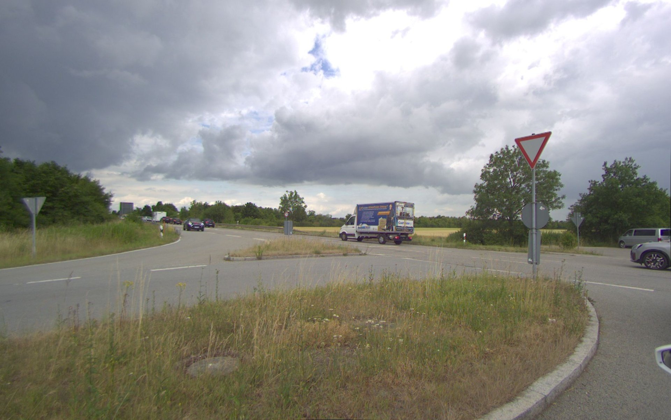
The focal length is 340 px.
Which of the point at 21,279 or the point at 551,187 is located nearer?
the point at 21,279

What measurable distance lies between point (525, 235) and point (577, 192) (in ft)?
51.8

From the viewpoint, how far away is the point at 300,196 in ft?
185

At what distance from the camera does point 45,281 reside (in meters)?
7.50

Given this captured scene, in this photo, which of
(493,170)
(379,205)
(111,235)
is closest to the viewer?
(111,235)

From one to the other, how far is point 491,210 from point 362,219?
13.4 metres

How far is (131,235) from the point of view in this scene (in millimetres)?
20434

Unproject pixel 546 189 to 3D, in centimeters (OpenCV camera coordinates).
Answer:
(1738, -186, 2869)

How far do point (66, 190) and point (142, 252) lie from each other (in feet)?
80.0

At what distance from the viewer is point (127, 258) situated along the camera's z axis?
11691 mm

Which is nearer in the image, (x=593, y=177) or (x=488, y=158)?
(x=488, y=158)

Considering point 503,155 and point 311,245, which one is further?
point 503,155

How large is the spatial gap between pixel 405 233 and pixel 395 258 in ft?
42.0

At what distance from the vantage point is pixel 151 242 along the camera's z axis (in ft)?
61.1

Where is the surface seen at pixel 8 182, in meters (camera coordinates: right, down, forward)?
(-22.89, -1.99, 23.89)

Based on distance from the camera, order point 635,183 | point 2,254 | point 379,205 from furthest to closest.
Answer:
point 635,183 → point 379,205 → point 2,254

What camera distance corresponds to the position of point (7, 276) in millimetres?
8198

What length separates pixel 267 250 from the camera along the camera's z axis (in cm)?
1279

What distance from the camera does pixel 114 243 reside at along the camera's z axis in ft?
59.8

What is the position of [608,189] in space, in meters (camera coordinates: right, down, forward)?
(28.85, -2.35, 36.76)

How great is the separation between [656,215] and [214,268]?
55.2 metres

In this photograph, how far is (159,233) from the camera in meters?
21.5

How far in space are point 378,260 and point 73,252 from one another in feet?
38.8
